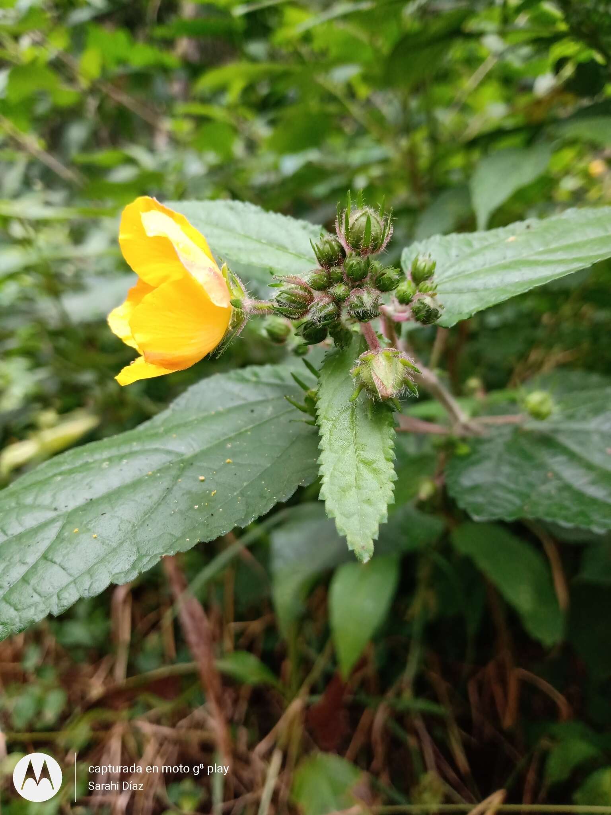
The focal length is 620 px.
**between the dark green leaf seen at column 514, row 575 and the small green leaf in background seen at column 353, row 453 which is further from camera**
The dark green leaf is deeper.

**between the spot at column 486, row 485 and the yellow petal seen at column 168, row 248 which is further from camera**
The spot at column 486, row 485 is deeper.

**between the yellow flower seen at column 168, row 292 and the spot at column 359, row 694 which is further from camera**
The spot at column 359, row 694 is deeper.

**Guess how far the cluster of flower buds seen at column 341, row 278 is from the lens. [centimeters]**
That's 14.0 centimeters.

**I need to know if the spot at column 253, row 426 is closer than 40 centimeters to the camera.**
Yes.

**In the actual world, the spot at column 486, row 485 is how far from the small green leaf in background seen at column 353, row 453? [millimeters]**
roughly 71 millimeters

